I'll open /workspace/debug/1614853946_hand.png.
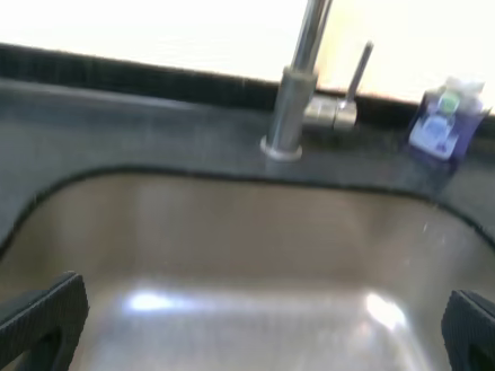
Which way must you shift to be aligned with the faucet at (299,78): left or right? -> right
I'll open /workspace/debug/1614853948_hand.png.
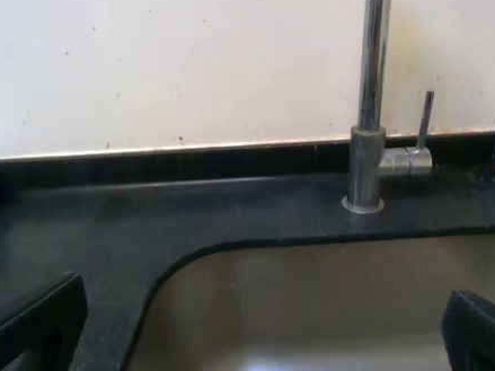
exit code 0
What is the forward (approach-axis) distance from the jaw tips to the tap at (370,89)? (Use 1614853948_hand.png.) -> approximately 300 mm
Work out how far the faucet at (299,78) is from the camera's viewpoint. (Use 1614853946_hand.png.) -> approximately 369 mm
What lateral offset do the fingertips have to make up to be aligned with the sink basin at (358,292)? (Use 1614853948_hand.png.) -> 98 mm to the right
